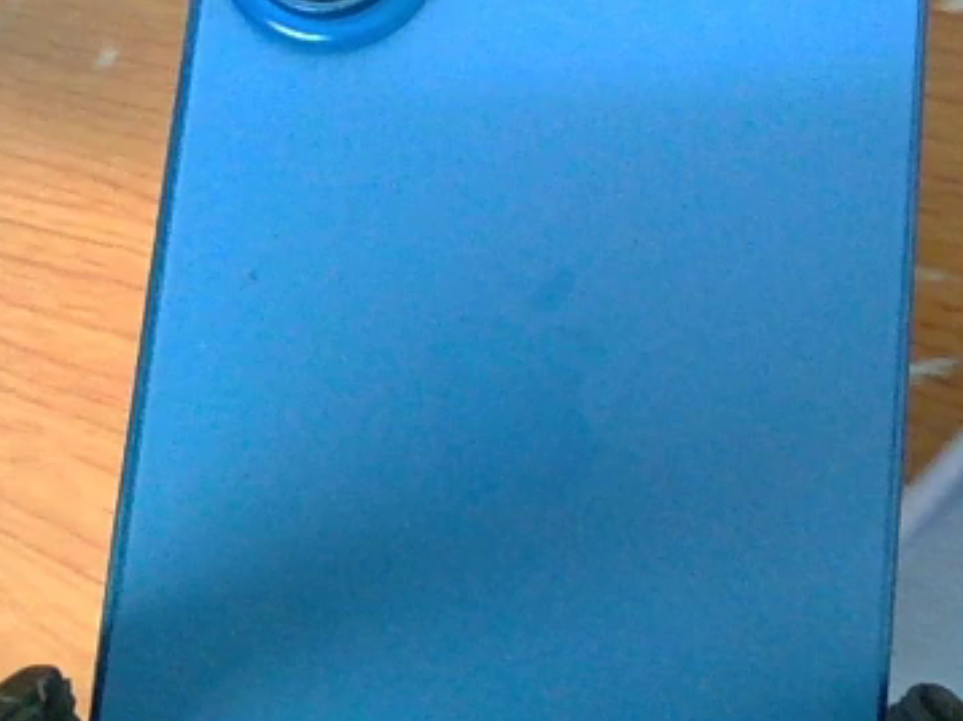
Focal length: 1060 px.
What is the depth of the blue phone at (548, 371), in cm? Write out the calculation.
Actual size: about 6.7 cm
Edges: (144, 346), (904, 393)
Apparent size = sqrt((904 - 144)^2 + (393 - 346)^2) = 761 px
Depth = focal length * actual size / apparent size = 1060 * 6.7 / 761 = 9.3 cm
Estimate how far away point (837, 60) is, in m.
0.092
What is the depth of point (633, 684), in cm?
9.1
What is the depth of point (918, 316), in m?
0.145
